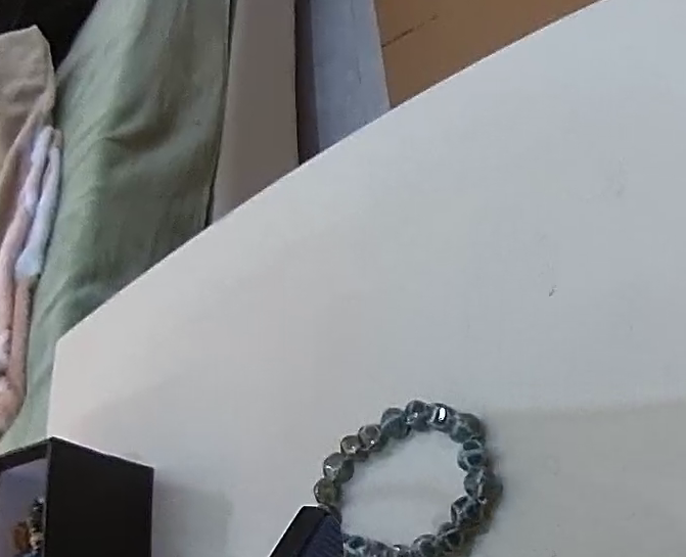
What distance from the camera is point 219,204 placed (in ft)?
2.35

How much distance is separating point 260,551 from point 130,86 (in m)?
0.58

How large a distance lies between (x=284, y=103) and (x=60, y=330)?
0.62 m

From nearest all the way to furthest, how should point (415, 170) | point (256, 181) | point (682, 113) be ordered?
point (682, 113) < point (415, 170) < point (256, 181)

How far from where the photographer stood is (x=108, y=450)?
1.081 ft

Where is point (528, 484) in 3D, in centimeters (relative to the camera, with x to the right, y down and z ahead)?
(5.4, 6.2, 17.5)

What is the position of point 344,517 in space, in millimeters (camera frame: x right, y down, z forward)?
(-2, 84, 214)

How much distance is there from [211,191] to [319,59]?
660 mm

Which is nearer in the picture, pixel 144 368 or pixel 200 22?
pixel 144 368

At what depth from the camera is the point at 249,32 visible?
0.98 m

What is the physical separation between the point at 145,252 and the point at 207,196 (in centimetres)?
14.5

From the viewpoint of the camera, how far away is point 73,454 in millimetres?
261

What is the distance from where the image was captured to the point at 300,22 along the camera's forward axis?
4.382ft

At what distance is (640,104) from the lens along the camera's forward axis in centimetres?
20.5

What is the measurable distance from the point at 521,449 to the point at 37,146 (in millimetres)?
644

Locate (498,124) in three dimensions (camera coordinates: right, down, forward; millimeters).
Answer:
(60, -63, 245)

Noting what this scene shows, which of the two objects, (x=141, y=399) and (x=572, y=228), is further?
(x=141, y=399)

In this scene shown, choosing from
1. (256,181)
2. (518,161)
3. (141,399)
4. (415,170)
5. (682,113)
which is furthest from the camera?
(256,181)

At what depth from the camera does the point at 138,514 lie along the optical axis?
0.28 m

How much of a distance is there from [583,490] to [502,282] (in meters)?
0.08

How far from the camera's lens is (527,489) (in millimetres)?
175

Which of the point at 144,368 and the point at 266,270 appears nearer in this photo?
the point at 266,270

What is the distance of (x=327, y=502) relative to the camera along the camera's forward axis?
0.716ft
